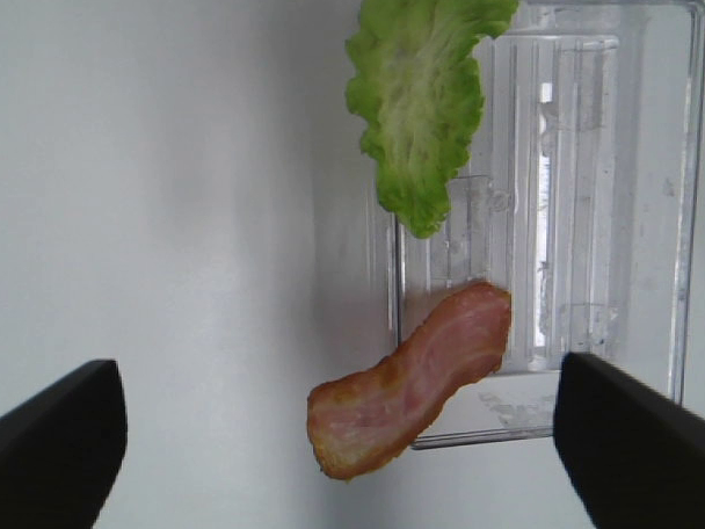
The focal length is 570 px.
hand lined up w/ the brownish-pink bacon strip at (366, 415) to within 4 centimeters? No
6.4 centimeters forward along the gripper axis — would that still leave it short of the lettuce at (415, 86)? Yes
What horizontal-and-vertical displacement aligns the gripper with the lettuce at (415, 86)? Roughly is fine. 3 centimeters right, then 5 centimeters up
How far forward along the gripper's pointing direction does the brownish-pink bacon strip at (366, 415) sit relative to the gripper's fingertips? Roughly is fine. 9 centimeters
